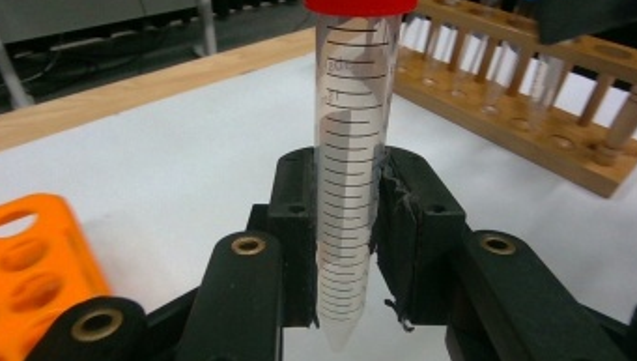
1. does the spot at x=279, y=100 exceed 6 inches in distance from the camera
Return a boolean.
true
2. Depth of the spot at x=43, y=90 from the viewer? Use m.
1.530 meters
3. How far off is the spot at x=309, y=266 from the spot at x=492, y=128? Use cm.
28.2 centimeters
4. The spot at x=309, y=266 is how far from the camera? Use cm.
8.0 centimeters
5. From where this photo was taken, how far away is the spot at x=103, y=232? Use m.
0.235 meters
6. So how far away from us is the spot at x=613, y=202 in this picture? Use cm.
27.7 centimeters
